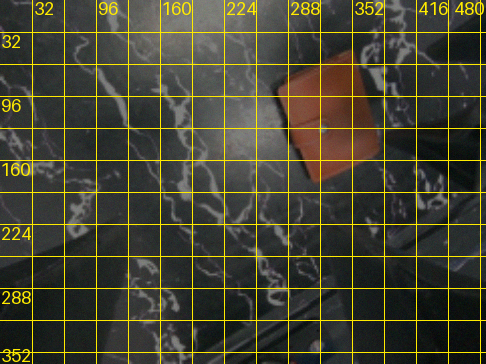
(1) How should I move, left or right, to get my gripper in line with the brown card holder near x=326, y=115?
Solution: right
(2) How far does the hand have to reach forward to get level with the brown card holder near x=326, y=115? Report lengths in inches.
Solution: 6.4
